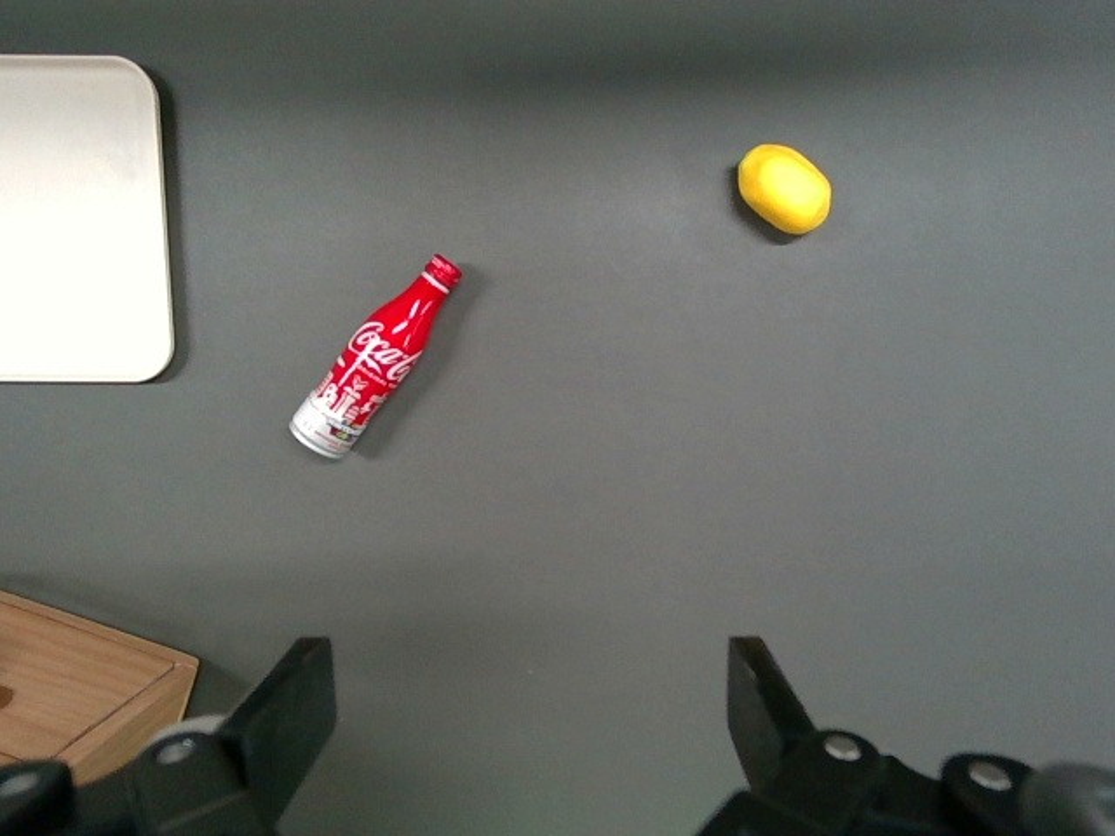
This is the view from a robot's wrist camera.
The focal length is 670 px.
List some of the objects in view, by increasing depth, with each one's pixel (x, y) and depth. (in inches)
1. yellow lemon: [779, 183]; 20.3 in
2. wooden box: [89, 695]; 20.7 in
3. red Coca-Cola bottle: [389, 343]; 21.0 in
4. white tray: [86, 289]; 22.5 in

